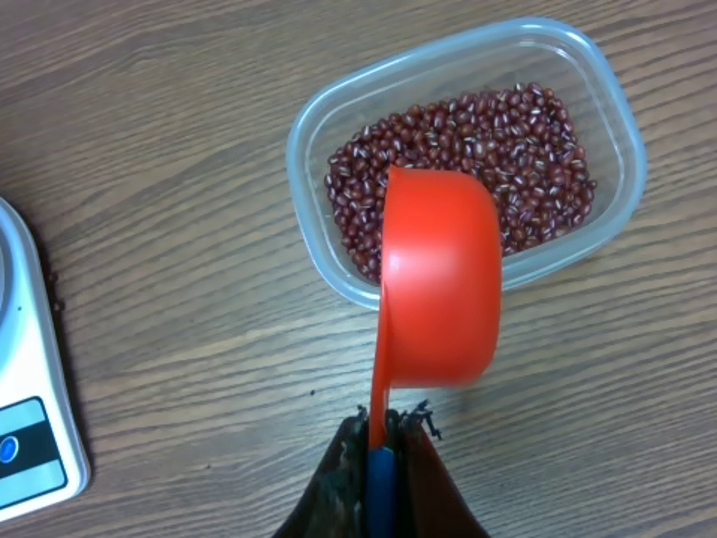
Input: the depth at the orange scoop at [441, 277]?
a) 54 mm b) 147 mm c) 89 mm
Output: c)
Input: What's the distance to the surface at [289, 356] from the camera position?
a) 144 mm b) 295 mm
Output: b)
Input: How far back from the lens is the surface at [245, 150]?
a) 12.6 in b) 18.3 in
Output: a)
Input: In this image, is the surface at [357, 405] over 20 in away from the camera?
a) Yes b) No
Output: b)
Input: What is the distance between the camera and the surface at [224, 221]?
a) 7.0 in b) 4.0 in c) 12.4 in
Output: c)
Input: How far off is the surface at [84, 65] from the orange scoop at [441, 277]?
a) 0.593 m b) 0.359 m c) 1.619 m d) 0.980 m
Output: b)
